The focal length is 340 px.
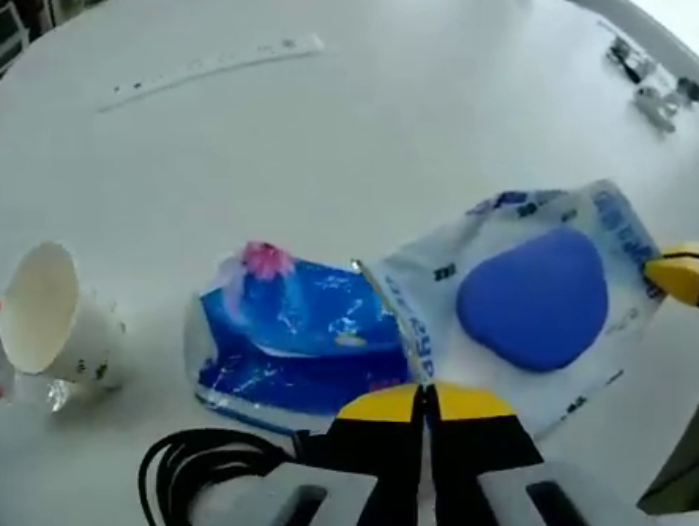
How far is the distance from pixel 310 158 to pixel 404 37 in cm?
28.6

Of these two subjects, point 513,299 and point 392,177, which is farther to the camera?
point 392,177

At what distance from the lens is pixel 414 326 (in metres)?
0.133

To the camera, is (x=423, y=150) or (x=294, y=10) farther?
(x=294, y=10)

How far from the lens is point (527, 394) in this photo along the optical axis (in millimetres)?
138

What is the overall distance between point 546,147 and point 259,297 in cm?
33.3

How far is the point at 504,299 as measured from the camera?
152 mm

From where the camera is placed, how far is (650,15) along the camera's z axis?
0.940m

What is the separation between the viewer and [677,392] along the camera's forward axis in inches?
7.39

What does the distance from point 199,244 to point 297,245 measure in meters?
0.073

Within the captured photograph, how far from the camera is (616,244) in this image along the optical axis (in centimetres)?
17.7

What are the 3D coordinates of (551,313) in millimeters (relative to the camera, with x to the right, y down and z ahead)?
(105, 29, 153)

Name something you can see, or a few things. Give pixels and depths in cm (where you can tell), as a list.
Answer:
- long white power strip (212, 70): 32.1 cm
- smaller blue wipes pack (291, 343): 18.1 cm
- white table (351, 122): 29.4 cm
- white paper cup (54, 319)

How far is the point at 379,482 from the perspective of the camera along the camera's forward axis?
0.215 feet

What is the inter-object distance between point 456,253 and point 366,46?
34.2 cm

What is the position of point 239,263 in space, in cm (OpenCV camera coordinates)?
(-6.9, 0.1, 20.2)

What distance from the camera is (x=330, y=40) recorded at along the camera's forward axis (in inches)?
14.52
